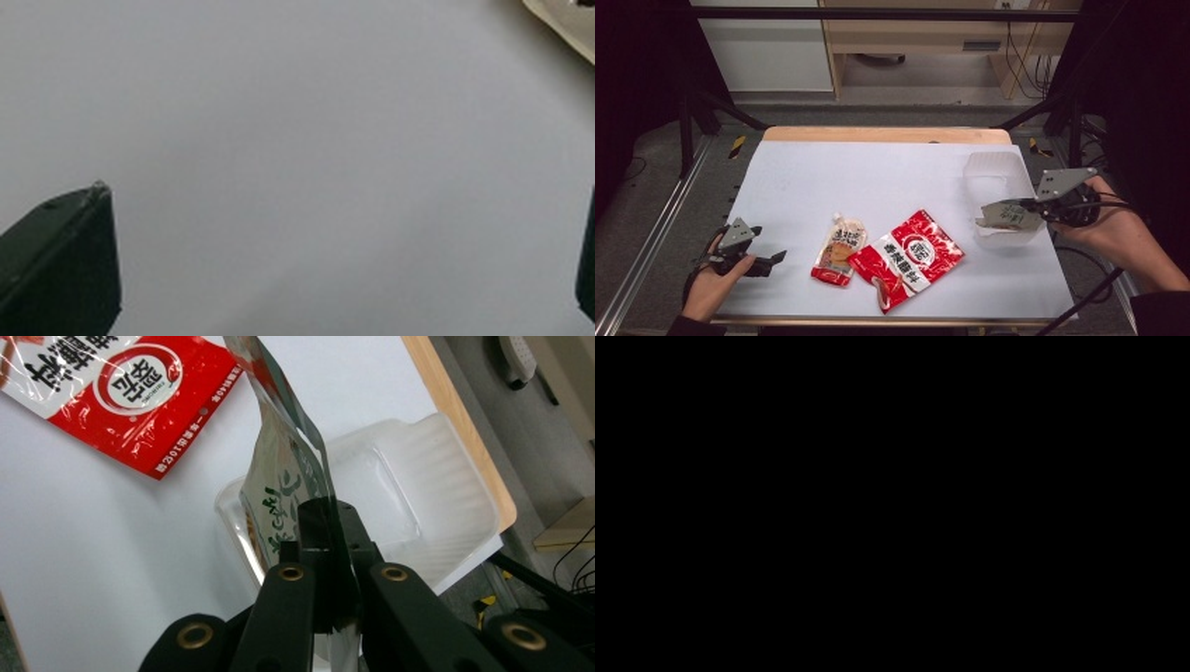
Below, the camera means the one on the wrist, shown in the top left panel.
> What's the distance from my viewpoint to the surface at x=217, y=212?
approx. 155mm
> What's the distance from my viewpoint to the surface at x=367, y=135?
approx. 168mm
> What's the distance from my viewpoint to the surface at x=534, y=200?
approx. 151mm
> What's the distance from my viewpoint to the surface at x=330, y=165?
approx. 162mm
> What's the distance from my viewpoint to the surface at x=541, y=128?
approx. 165mm
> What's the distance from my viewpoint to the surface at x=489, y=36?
approx. 188mm
